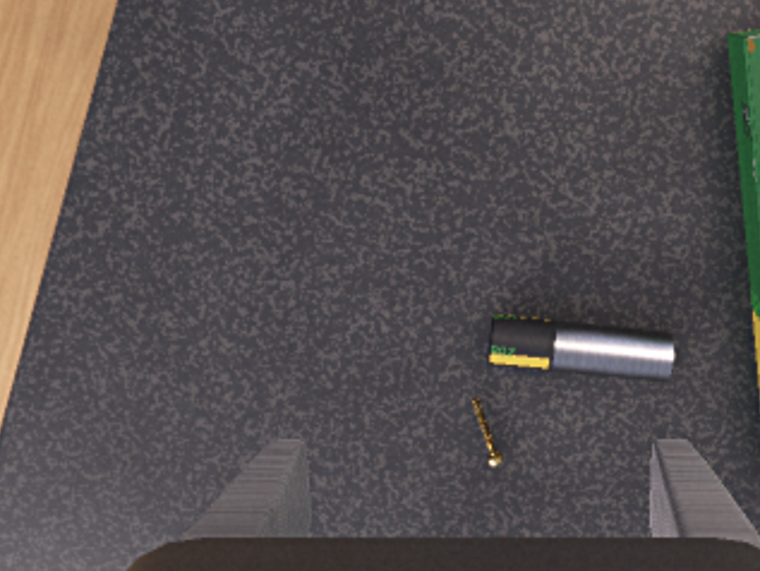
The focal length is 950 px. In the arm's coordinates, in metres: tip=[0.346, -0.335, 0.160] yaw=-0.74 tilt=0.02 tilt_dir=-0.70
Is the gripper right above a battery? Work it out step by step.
Battery: at (581, 349)
Where the gripper would land: (488, 217)
Gap right in the picture ≈ 0.033 m
Gap up in the picture ≈ -0.043 m
Picture right, in the arm's axes = (cos(yaw), sin(yaw)) = (cos(-0.74), sin(-0.74)) = (0.738, -0.674)
Picture up, in the arm's axes = (-sin(yaw), cos(yaw)) = (0.674, 0.738)
Move = gap right × picture right + gap up × picture up = 0.033 × (0.738, -0.674) + (-0.043) × (0.674, 0.738) = (-0.005, -0.054) m
Target = tip + move = (0.346, -0.335) + (-0.005, -0.054) = (0.341, -0.389) m
Distance to move = √((-0.005)² + (-0.054)²) = 0.054 m
Lined up (within 0.02 m)? 0.054 ≥ 0.02, so no
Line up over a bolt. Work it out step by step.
Bolt: at (495, 454)
Where the gripper would land: (488, 217)
Gap right in the picture ≈ 0.001 m
Gap up in the picture ≈ -0.092 m
Picture right, in the arm's axes = (cos(yaw), sin(yaw)) = (cos(-0.74), sin(-0.74)) = (0.738, -0.674)
Picture up, in the arm's axes = (-sin(yaw), cos(yaw)) = (0.674, 0.738)
Move = gap right × picture right + gap up × picture up = 0.001 × (0.738, -0.674) + (-0.092) × (0.674, 0.738) = (-0.061, -0.069) m
Target = tip + move = (0.346, -0.335) + (-0.061, -0.069) = (0.285, -0.404) m
Distance to move = √((-0.061)² + (-0.069)²) = 0.092 m
Lined up to begin with (within 0.02 m)? 0.092 ≥ 0.02, so no
